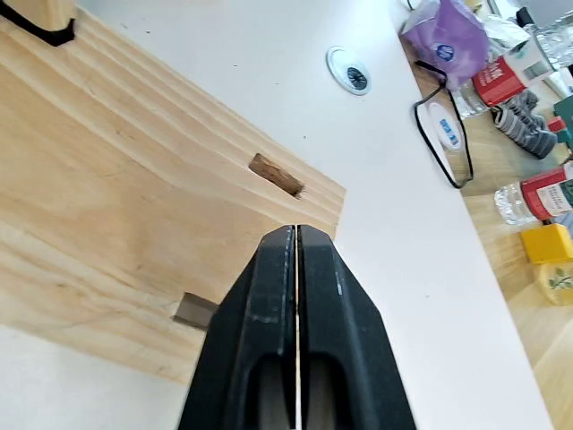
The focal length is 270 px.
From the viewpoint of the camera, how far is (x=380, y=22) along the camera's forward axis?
35.9 cm

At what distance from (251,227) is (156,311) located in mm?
58

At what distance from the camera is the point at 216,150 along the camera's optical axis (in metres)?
0.147

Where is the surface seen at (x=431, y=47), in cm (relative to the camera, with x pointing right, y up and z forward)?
(19.8, 25.0, 38.9)

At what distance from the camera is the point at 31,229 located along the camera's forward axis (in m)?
0.098

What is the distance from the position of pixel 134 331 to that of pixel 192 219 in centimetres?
5.2

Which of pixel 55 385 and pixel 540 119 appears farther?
pixel 540 119

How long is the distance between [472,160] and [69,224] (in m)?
0.479

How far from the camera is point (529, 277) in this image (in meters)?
0.389

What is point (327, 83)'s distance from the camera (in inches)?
10.38

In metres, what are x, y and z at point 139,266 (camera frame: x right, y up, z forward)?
(-0.064, -0.018, 0.112)

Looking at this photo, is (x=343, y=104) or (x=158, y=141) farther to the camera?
(x=343, y=104)

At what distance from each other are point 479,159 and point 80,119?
49.5cm

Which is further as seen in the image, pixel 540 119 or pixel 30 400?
pixel 540 119

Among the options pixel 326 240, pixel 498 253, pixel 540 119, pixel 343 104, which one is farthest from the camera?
pixel 540 119

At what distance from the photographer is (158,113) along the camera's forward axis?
0.451ft

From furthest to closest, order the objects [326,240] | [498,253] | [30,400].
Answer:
[498,253]
[30,400]
[326,240]

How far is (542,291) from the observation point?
395mm

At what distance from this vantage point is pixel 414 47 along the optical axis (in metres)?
0.407

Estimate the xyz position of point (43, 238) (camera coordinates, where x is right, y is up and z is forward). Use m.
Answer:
(-0.092, -0.006, 0.100)

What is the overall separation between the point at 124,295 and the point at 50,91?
0.306 ft

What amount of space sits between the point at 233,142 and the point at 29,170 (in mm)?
88

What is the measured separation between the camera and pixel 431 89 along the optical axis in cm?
40.7
